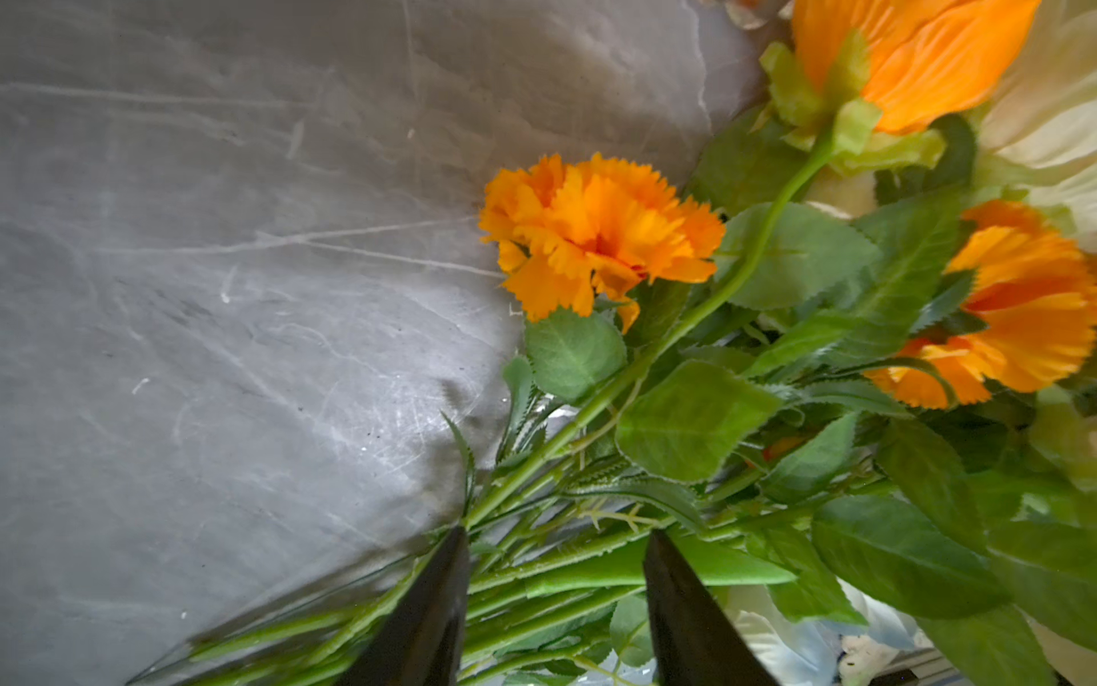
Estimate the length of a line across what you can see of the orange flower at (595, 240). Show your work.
Physical size ≈ 6.3 cm
Endpoints: (483, 229), (712, 252)
Size in the image = √((712 - 483)² + (252 - 229)²) = 230 px
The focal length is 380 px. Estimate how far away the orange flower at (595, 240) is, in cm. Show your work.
Depth = focal length · physical size / size in the image = 380 · 6.3 / 230 = 10.4 cm
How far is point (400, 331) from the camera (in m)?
0.143
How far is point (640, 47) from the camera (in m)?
0.133
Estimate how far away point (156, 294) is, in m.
0.119
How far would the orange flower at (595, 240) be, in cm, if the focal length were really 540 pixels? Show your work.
Depth = focal length · physical size / size in the image = 540 · 6.3 / 230 = 14.8 cm
